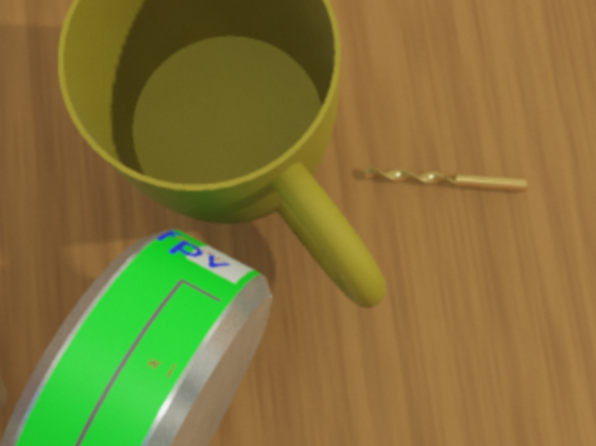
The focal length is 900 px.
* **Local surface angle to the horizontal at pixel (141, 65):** 83 degrees
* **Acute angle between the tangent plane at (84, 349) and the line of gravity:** 82 degrees
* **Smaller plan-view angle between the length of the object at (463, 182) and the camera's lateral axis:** 5 degrees
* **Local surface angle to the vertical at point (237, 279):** 27 degrees
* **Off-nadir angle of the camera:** 11 degrees
